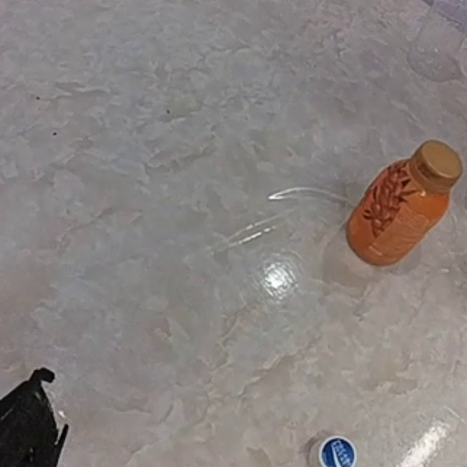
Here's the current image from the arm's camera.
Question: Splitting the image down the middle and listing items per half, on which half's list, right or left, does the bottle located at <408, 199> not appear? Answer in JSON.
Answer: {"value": "left"}

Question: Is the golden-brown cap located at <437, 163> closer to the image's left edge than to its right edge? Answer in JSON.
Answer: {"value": "no"}

